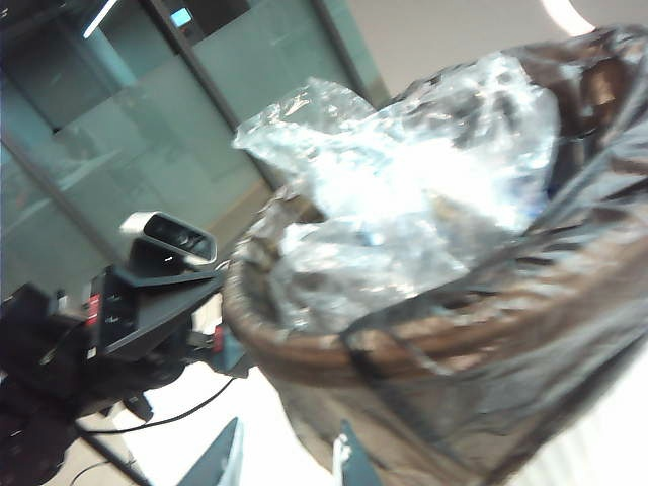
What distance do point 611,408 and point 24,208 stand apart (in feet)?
9.314

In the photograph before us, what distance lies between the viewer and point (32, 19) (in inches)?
95.09

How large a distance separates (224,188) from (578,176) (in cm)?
299.2

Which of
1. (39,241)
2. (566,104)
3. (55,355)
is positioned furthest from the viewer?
(39,241)

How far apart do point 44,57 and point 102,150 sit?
0.546 meters

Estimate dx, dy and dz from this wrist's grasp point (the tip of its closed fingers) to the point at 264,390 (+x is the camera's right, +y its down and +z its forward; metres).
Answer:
(-0.071, 0.145, 0.467)

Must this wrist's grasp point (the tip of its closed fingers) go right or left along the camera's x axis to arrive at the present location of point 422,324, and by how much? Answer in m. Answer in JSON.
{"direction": "right", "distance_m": 0.038}

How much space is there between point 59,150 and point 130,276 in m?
2.601

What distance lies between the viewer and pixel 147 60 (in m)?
2.707

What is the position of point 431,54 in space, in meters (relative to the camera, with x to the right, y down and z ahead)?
(0.159, -0.292, 0.719)

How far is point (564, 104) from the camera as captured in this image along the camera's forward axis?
23.0 centimetres

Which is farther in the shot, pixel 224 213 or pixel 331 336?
pixel 224 213

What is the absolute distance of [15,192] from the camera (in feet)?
7.897

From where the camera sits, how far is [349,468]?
8.0 cm

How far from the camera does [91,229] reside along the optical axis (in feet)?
8.581

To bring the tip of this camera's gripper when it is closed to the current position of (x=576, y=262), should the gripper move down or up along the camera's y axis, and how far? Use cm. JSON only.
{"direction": "up", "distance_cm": 3.1}

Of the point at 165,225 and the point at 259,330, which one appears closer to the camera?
the point at 259,330

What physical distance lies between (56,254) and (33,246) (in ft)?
0.371

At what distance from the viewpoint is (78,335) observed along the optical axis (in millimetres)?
339

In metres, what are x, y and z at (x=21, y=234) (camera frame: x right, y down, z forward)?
(-1.626, -0.038, 2.440)

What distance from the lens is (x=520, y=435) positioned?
16.9 centimetres

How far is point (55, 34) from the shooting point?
246.7cm

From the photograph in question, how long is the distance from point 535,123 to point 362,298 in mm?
102

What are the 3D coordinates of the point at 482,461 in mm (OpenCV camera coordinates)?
(57, 82, 172)

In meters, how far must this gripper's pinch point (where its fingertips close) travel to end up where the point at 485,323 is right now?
0.072

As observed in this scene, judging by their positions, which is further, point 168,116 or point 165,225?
point 168,116

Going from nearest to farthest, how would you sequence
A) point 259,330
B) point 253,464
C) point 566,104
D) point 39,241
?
point 259,330 < point 566,104 < point 253,464 < point 39,241
